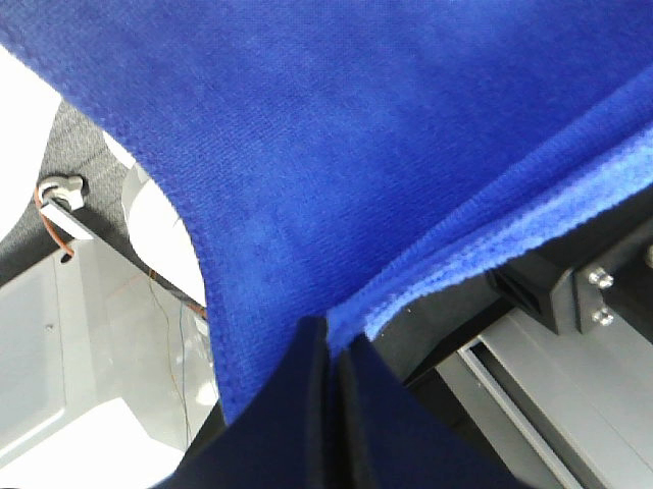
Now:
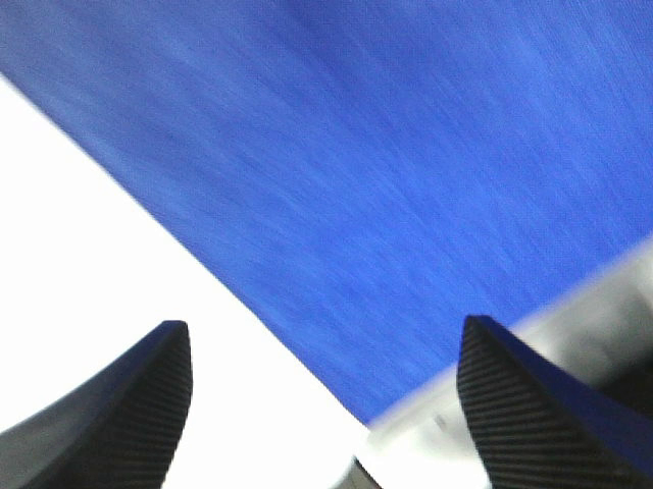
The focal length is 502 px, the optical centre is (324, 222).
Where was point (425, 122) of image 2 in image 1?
out of view
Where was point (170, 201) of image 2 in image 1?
out of view
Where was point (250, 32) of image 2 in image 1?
out of view
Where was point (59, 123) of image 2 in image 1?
out of view
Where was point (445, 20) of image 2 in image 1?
out of view
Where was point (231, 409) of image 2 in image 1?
out of view
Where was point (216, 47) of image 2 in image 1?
out of view
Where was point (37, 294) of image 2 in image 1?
out of view
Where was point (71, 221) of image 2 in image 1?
out of view
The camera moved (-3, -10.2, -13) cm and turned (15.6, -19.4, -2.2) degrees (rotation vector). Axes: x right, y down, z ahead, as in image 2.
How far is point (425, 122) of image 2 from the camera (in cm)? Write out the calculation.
Same point in image 1: out of view, so can't triangulate
Depth: about 21.0 cm
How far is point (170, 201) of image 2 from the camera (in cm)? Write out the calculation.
Same point in image 1: out of view, so can't triangulate
Depth: about 21.4 cm
